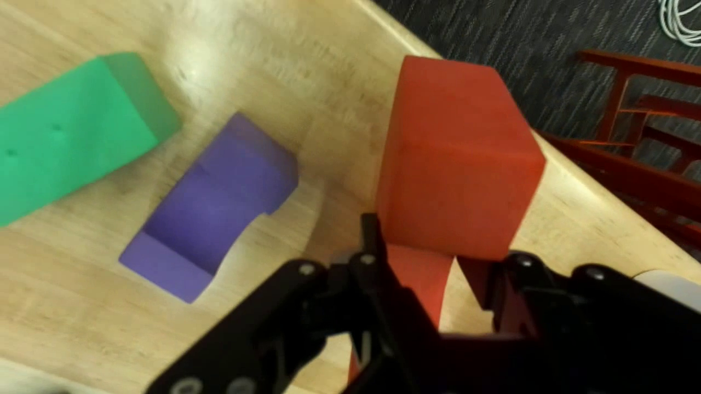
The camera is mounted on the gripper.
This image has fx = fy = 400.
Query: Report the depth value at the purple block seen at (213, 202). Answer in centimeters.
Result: 16.8 cm.
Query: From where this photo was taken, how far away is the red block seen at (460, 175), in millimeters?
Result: 110 mm.
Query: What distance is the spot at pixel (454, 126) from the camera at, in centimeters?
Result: 11.5 cm.
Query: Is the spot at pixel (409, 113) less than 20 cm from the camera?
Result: Yes.
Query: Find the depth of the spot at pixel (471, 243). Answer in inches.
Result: 4.9 in.
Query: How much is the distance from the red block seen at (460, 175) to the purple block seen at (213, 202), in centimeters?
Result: 10.6 cm.
